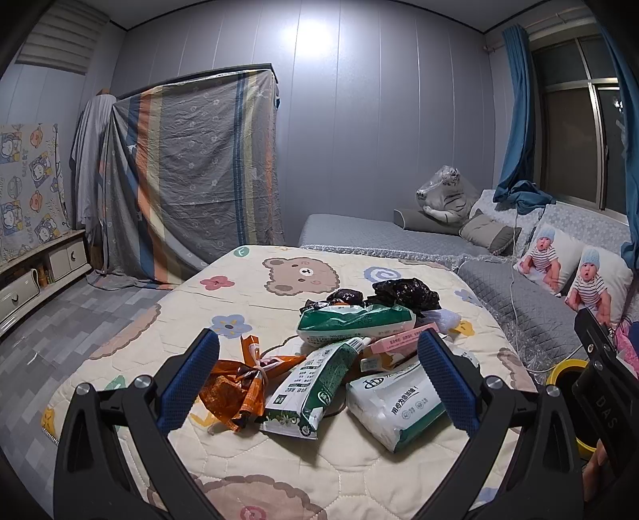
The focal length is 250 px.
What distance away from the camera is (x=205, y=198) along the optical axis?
1604 mm

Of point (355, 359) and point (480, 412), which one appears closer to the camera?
point (480, 412)

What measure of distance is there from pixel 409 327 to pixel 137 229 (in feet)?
7.07

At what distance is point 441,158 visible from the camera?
2.06 metres

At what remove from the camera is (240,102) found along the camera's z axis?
4.587 feet

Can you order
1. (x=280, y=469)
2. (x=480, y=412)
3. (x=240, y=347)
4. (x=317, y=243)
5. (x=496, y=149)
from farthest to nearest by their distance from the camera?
1. (x=496, y=149)
2. (x=317, y=243)
3. (x=240, y=347)
4. (x=280, y=469)
5. (x=480, y=412)

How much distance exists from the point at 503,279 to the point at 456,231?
3.473ft

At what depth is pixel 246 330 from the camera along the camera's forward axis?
400mm

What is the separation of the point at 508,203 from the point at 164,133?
278.5cm

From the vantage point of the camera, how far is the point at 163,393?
61 millimetres

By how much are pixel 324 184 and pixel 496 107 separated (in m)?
2.23

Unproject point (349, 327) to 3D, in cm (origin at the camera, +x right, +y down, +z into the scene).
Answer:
(3.9, 8.7, 31.1)

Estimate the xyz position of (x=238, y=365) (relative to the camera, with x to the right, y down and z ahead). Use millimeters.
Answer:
(-91, 118, 246)

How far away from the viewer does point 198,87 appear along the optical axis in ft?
4.34

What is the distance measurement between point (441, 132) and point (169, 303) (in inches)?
100.06

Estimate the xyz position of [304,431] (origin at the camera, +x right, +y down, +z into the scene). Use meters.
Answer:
(-0.014, 0.155, 0.184)

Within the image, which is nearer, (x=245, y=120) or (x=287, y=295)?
(x=287, y=295)

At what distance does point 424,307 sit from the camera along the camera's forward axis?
0.37 meters

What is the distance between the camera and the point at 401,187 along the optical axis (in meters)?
2.16

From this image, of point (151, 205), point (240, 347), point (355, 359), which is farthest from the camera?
point (151, 205)

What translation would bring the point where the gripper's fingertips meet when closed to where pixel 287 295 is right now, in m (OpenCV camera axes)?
(-0.069, 0.041, 0.398)

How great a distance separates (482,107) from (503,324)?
2.39 metres

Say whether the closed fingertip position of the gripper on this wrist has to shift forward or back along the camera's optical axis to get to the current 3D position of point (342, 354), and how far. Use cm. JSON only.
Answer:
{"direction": "forward", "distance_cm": 14.0}

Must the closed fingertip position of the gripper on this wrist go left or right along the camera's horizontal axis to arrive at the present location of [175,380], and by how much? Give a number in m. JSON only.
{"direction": "left", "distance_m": 0.051}

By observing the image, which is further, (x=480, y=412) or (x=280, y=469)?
(x=280, y=469)

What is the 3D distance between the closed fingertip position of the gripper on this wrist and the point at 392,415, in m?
0.14

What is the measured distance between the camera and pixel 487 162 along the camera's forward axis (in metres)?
2.06
